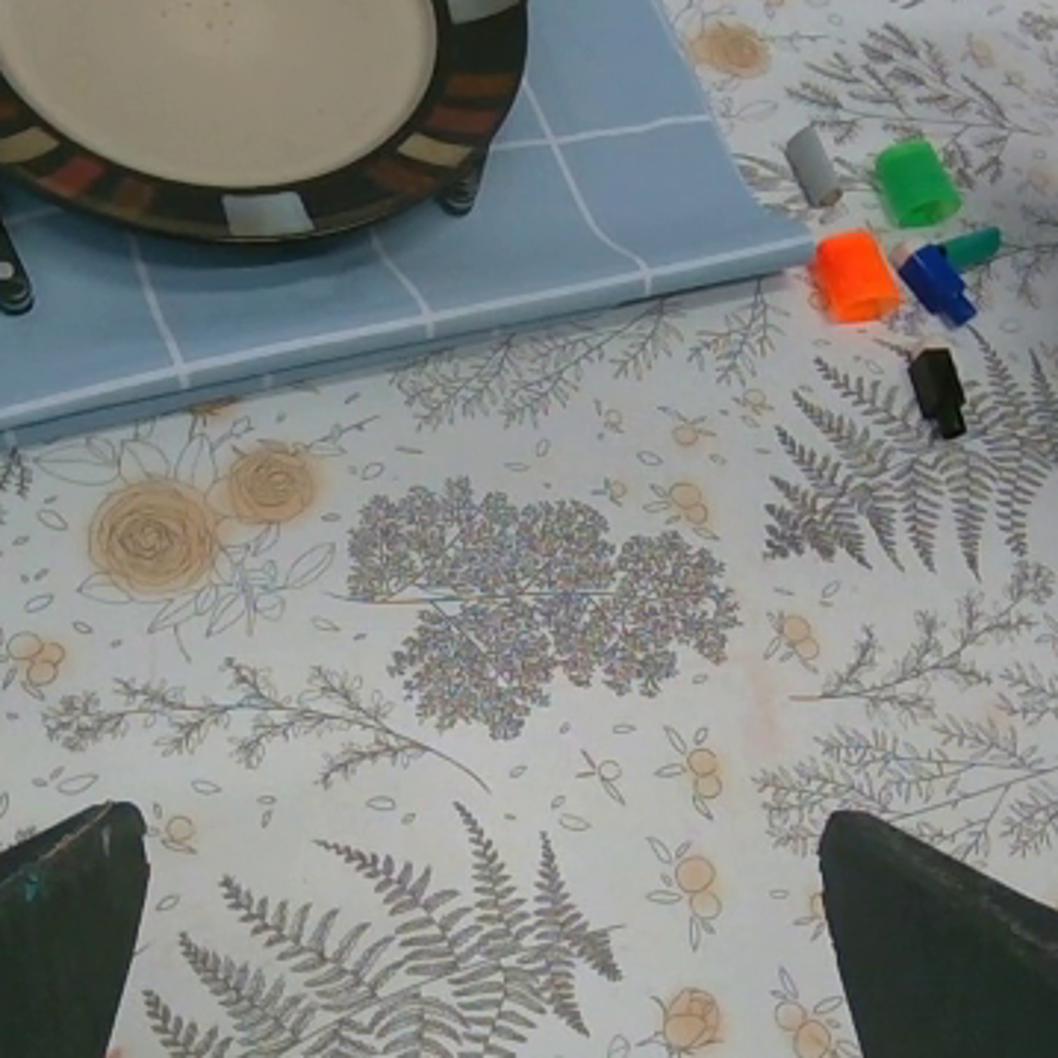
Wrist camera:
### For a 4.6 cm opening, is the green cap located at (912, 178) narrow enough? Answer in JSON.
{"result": true}

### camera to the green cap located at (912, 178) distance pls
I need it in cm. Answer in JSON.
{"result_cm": 45.7}

